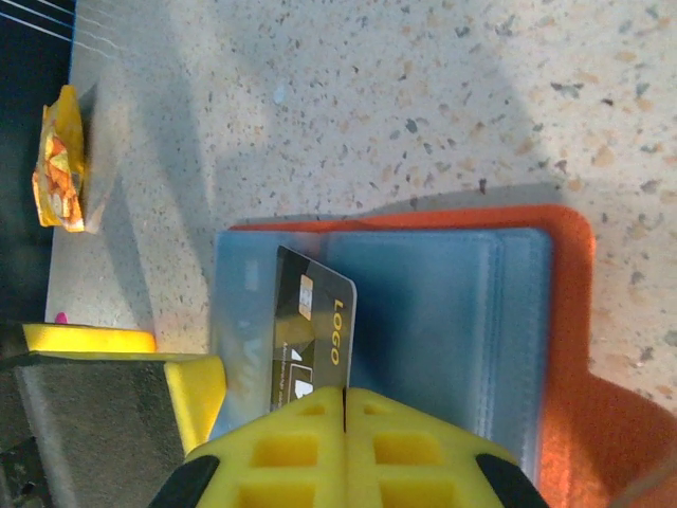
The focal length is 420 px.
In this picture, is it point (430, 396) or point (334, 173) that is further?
point (334, 173)

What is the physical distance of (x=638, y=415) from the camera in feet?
0.24

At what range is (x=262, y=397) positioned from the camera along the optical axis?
0.14 m

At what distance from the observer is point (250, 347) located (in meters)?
0.15

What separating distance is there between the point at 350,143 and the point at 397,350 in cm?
6.9

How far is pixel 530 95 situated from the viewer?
9.3 cm

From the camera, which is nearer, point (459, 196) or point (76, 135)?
point (459, 196)

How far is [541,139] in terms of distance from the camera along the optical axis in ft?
0.29

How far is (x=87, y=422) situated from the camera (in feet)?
0.36

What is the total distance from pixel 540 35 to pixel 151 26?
11.43 inches

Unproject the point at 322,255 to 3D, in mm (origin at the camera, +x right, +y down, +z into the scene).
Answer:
(-5, -1, 125)

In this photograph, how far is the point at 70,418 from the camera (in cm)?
10.8

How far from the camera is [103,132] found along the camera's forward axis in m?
0.36

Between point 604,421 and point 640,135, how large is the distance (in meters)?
0.05

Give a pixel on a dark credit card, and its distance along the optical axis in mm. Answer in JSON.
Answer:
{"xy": [314, 328], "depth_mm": 109}

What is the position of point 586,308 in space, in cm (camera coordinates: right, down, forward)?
(4.9, 1.0, 8.1)

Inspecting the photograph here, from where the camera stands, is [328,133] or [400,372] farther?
[328,133]

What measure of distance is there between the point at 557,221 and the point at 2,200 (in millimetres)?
640
